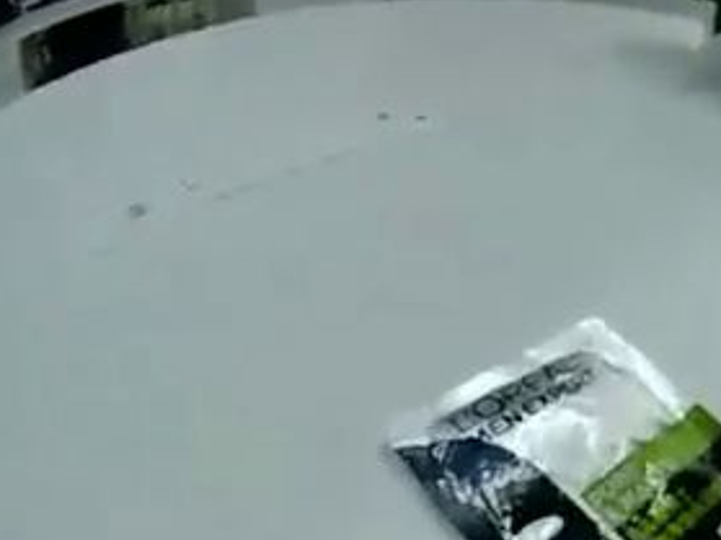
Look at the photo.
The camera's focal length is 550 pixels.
### I want to know how far point column 448, row 68 is from the camera. In m, please. Digits only.
0.56

### Work out whether point column 489, row 461 or point column 554, row 223 is the more distant one.
point column 554, row 223

### Order point column 709, row 394 and the flat foil packet located at column 621, row 528 by distance to the camera: which is closest?
flat foil packet located at column 621, row 528

